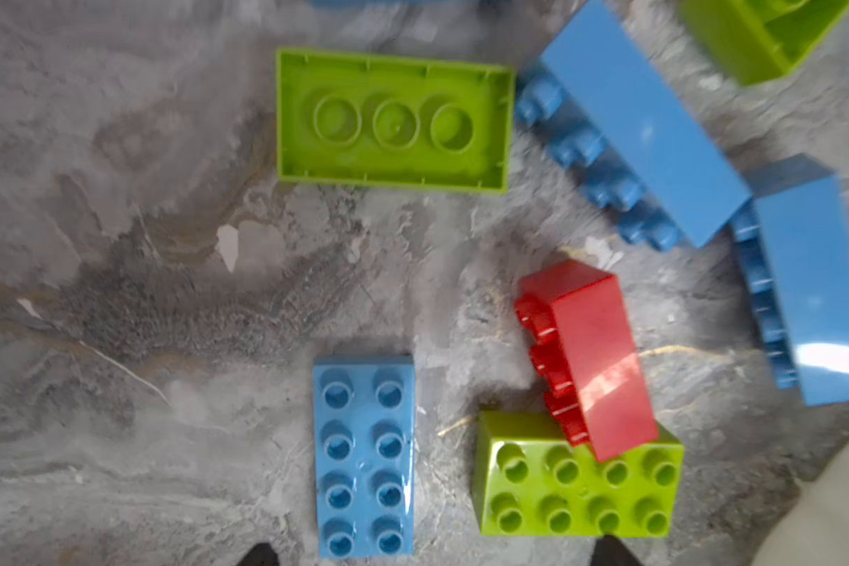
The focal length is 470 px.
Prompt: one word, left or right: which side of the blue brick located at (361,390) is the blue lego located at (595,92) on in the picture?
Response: right

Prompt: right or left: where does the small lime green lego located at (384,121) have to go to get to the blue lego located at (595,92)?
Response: right

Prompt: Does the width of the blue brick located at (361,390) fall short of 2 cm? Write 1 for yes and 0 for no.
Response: 0

